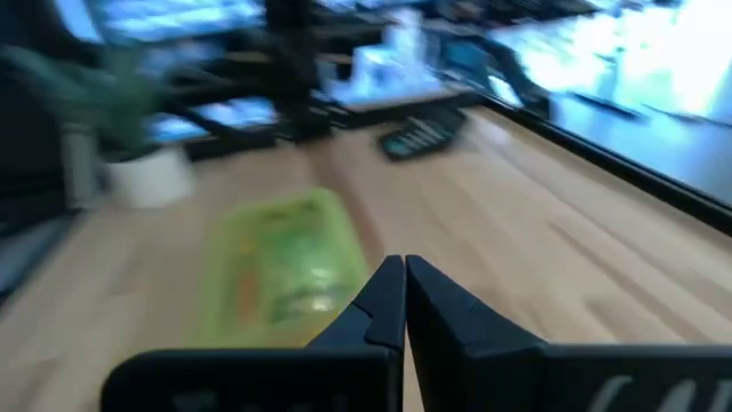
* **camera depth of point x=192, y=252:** 44.3 centimeters
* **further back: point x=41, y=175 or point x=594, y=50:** point x=594, y=50
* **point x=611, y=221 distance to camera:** 40.3 centimeters
